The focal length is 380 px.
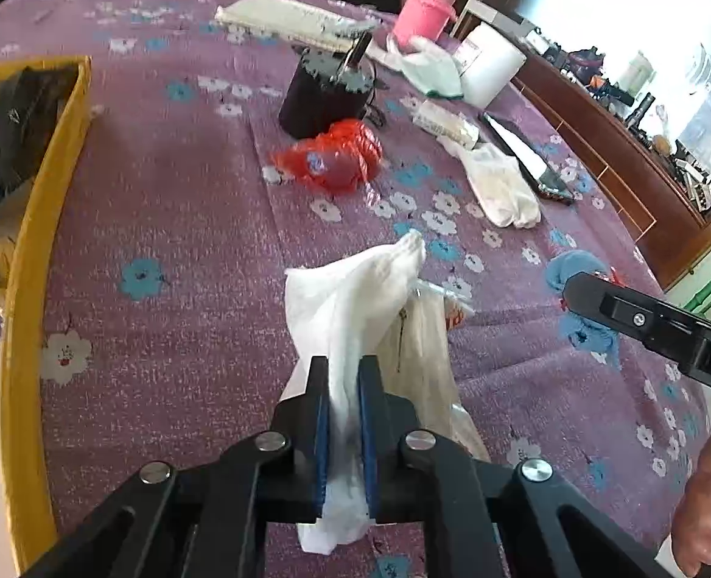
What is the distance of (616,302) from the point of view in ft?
0.437

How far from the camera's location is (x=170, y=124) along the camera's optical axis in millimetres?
212

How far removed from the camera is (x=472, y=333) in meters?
0.205

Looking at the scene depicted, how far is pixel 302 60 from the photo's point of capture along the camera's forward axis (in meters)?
0.224

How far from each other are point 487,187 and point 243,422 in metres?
0.255

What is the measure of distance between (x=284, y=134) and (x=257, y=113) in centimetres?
3.1

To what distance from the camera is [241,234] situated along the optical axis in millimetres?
184

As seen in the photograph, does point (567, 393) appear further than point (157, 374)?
Yes

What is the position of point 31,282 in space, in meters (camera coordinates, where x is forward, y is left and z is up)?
(0.098, 0.117, 0.000)

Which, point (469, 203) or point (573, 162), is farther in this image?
point (573, 162)

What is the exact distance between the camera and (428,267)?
0.734ft

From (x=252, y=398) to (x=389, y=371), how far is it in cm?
5.4

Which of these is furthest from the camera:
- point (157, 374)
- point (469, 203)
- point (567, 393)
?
point (469, 203)

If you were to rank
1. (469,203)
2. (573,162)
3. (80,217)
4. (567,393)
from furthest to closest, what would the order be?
(573,162) > (469,203) > (567,393) > (80,217)

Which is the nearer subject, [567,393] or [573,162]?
[567,393]

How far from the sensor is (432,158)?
31.5 cm

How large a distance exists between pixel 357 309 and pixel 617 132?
1075mm

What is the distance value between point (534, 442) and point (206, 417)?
16.4cm

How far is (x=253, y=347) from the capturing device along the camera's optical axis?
0.151m

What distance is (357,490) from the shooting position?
0.311 ft

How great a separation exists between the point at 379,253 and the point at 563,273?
10.9cm

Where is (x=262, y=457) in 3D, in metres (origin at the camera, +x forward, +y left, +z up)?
(0.071, 0.019, -0.035)

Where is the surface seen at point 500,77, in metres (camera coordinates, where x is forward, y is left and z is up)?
(0.420, -0.198, 0.282)
